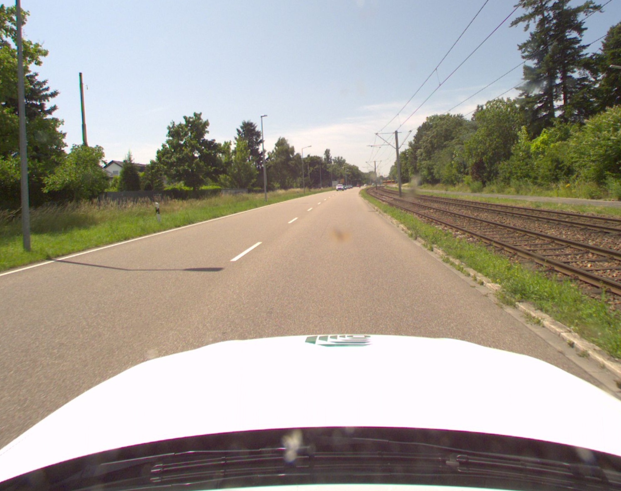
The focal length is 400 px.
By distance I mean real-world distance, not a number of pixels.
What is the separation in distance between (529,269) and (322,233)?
7.98 m

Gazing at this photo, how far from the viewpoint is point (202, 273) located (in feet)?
25.1

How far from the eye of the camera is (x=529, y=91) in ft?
141

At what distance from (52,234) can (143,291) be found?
964 cm

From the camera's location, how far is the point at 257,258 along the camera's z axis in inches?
353

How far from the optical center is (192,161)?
4208cm

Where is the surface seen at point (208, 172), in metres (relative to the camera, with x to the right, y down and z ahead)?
(-11.14, -7.96, 44.08)

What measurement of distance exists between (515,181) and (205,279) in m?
36.8

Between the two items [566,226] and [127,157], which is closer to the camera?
[566,226]

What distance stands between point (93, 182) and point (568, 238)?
949 inches

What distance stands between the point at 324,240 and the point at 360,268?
14.0ft

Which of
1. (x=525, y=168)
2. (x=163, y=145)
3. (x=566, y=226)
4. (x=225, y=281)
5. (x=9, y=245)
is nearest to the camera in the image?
(x=225, y=281)

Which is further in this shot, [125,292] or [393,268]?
[393,268]

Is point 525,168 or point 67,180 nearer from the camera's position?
point 67,180

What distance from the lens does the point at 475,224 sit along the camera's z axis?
1462 cm

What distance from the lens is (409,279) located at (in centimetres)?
670

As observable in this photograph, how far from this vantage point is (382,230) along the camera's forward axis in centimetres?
1416

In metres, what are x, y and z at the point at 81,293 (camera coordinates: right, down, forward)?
(-3.50, 0.68, 6.58)

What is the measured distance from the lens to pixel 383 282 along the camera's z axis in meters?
6.59

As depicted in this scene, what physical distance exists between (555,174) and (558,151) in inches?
71.3

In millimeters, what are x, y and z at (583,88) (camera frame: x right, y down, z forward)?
(29451, -16509, 39706)

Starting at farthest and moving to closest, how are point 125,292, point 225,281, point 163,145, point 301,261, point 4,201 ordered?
point 163,145 > point 4,201 > point 301,261 > point 225,281 > point 125,292

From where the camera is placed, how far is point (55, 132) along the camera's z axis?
683 inches
